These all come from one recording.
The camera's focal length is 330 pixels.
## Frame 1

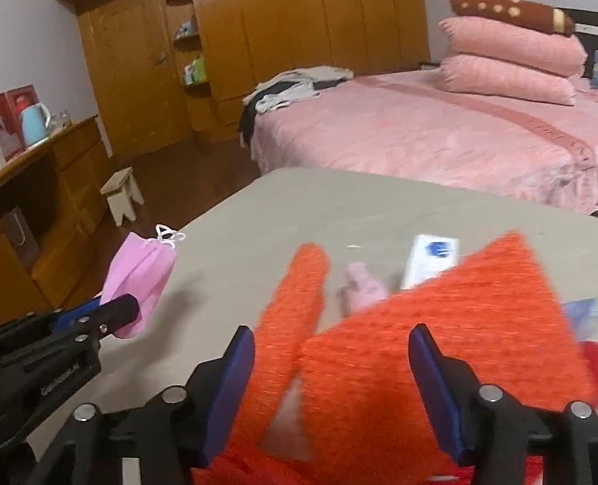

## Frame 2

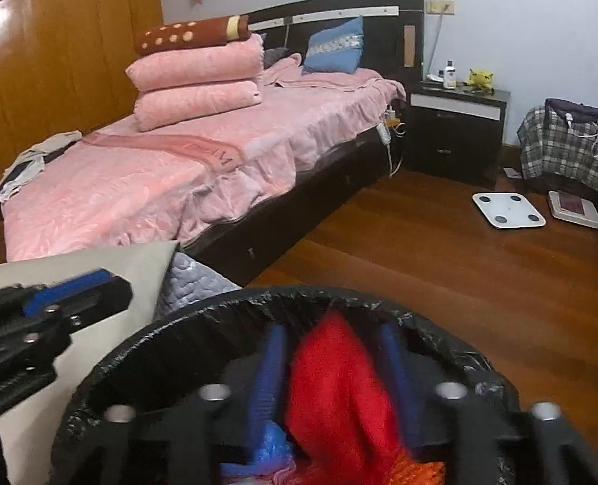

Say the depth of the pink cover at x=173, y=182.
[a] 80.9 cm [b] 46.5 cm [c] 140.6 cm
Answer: [a] 80.9 cm
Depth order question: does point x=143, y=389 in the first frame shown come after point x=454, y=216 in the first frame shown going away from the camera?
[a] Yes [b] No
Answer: [b] No
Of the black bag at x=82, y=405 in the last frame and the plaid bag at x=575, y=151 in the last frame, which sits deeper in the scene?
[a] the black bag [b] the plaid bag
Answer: [b] the plaid bag
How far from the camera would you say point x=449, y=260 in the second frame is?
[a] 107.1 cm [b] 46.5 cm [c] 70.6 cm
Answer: [a] 107.1 cm
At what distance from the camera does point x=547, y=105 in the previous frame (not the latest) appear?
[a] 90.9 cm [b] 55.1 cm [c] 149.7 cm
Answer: [a] 90.9 cm
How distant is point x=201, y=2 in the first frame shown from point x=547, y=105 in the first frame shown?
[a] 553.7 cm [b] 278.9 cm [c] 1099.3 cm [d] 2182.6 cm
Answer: [b] 278.9 cm
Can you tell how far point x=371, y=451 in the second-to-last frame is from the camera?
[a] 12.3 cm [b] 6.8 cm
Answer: [a] 12.3 cm
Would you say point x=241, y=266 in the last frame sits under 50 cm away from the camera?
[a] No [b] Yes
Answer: [a] No
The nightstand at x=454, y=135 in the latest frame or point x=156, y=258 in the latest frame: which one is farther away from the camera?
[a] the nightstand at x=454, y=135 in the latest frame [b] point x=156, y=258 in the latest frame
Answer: [a] the nightstand at x=454, y=135 in the latest frame
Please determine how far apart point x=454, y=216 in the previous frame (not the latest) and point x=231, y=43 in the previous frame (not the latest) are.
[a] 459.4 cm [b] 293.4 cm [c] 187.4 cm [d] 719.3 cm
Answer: [b] 293.4 cm
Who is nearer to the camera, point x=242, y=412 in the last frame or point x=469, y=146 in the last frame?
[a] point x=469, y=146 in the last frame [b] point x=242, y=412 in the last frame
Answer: [b] point x=242, y=412 in the last frame
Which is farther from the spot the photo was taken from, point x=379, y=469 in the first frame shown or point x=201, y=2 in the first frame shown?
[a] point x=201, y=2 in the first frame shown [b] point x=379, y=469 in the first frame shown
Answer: [a] point x=201, y=2 in the first frame shown
